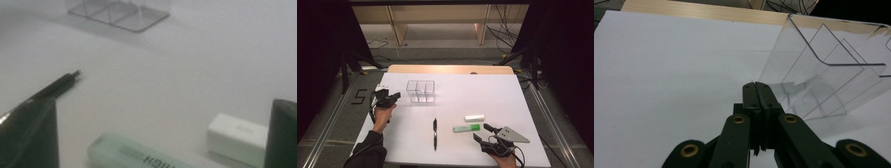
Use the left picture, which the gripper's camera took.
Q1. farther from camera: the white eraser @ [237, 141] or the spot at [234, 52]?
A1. The spot at [234, 52] lies farther out.

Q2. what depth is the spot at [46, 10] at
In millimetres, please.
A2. Roughly 460 mm.

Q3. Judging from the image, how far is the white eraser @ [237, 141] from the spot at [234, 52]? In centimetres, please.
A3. Best guess: 13.9 cm.

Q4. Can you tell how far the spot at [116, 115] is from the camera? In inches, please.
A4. Roughly 10.7 in.

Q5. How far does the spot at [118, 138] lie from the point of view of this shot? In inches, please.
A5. Its depth is about 9.0 in.

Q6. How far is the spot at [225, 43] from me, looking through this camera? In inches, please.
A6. Maybe 13.8 in.

